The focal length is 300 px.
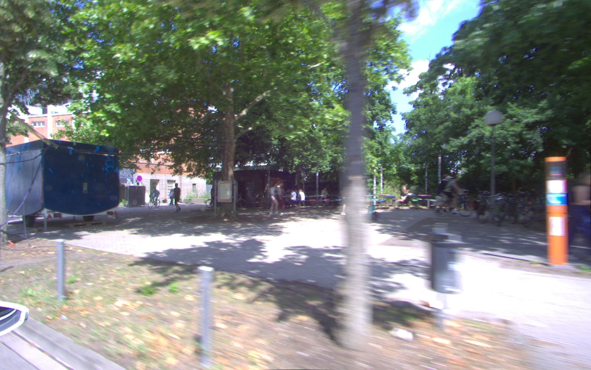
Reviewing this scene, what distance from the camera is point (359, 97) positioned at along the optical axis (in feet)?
8.49

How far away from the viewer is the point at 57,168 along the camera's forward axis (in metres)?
10.4

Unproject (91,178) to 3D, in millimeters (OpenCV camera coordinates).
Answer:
(-7663, -443, 11329)

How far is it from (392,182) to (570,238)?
19414 mm

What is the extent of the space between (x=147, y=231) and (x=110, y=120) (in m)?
3.44

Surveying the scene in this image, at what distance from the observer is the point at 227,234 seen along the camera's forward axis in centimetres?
896

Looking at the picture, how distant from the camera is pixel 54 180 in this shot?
10.4 m

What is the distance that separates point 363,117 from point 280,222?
969cm

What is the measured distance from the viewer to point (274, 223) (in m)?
11.7

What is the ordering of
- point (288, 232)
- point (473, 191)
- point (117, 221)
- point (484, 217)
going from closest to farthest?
1. point (288, 232)
2. point (117, 221)
3. point (484, 217)
4. point (473, 191)

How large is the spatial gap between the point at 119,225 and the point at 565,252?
12.8 meters

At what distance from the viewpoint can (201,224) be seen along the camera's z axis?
11358 mm

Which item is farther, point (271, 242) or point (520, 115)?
point (520, 115)

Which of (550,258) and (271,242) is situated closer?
(550,258)

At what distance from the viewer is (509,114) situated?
18.1 meters

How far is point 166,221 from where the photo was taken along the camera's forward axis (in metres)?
12.4

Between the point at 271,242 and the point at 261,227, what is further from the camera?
the point at 261,227

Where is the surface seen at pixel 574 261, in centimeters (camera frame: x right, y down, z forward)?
(513, 125, 557)

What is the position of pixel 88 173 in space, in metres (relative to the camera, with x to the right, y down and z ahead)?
(-7.72, -0.62, 11.26)

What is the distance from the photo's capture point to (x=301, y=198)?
21316 millimetres

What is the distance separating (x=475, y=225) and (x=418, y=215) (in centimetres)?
402

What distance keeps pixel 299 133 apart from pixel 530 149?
58.3ft

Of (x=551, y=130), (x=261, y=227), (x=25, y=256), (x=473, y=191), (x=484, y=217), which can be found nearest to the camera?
(x=25, y=256)
